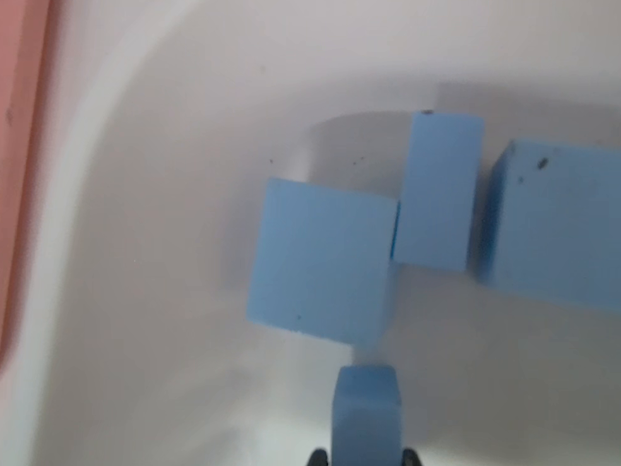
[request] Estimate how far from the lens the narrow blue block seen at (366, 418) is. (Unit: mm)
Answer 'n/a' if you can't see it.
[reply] 86
